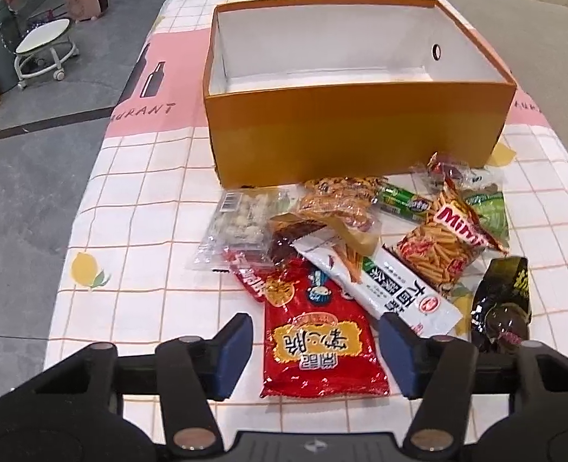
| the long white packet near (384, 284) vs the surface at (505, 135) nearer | The long white packet near (384, 284) |
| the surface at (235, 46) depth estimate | 48.4 cm |
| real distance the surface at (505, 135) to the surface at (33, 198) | 110.7 cm |
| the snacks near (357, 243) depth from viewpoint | 31.7 cm |
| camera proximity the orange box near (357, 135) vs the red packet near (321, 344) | The red packet |
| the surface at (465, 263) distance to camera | 29.6 cm |
